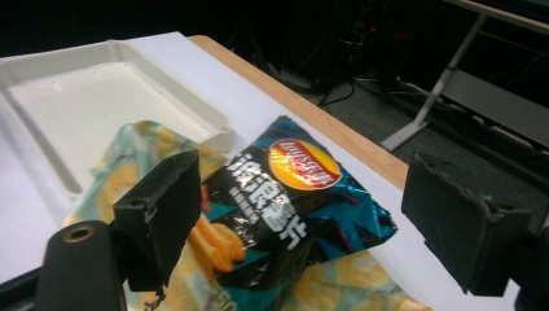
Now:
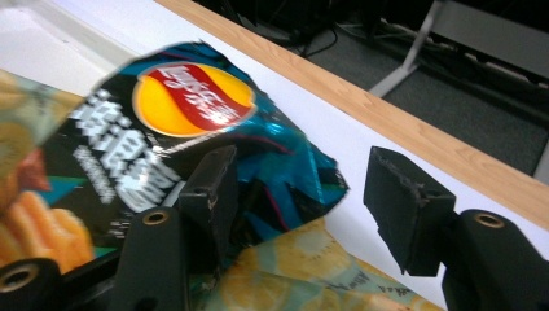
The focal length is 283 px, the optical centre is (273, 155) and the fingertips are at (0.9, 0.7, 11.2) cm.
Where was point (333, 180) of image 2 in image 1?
[387, 224]
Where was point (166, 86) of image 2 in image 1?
[287, 156]
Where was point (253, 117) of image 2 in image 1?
[340, 181]
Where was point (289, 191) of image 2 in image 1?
[355, 227]
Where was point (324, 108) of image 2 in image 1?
[357, 165]
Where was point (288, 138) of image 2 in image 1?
[359, 195]
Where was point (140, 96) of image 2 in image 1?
[272, 161]
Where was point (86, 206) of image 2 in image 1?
[238, 224]
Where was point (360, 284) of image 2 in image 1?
[397, 291]
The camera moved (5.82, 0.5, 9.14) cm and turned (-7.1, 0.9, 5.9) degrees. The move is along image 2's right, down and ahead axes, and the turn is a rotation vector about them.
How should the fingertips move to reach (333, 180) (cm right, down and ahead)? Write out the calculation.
Same point in image 1: (387, 224)
Lens distortion: small
With the camera's turn undone = (387, 224) rotated by (7.1, -0.9, -5.9) degrees = (384, 176)
Parallax in x = 384 - 333 = 51 px
Pixels from centre = 384 - 273 = 111 px
Depth = (focal length * move right - pixels from centre * move ahead) / parallax = (283 * 5.82 - 111 * 9.14) / 51 = (1647.06 - 1014.54) / 51 = 632.52 / 51 = 12.4 cm
Right of the camera = (x - centre x) * depth / focal length = (333 - 273) * 12.4 / 283 = 2.6 cm
Down from the camera = (y - centre y) * depth / focal length = (180 - 155) * 12.4 / 283 = 1.1 cm
From the fingertips = (right, down, depth) - fingertips = (2.6, 1.1, 12.4) - (0.9, 0.7, 11.2) = (1.7, 0.4, 1.2) cm
Would closing now pinch that exact spot? maybe
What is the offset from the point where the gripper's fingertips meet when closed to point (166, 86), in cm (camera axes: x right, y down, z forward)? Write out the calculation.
Same point in image 1: (287, 156)
Lens distortion: small
With the camera's turn undone = (287, 156) rotated by (7.1, -0.9, -5.9) degrees = (281, 120)
Parallax in x = 281 - 166 = 115 px
Pixels from centre = 281 - 273 = 8 px
Depth = (focal length * move right - pixels from centre * move ahead) / parallax = (283 * 5.82 - 8 * 9.14) / 115 = (1647.06 - 73.12) / 115 = 1573.94 / 115 = 13.7 cm
Right of the camera = (x - centre x) * depth / focal length = (166 - 273) * 13.7 / 283 = -5.2 cm
Down from the camera = (y - centre y) * depth / focal length = (86 - 155) * 13.7 / 283 = -3.3 cm
From the fingertips = (right, down, depth) - fingertips = (-5.2, -3.3, 13.7) - (0.9, 0.7, 11.2) = (-6.1, -4.0, 2.5) cm
Would closing now pinch that exact spot? no
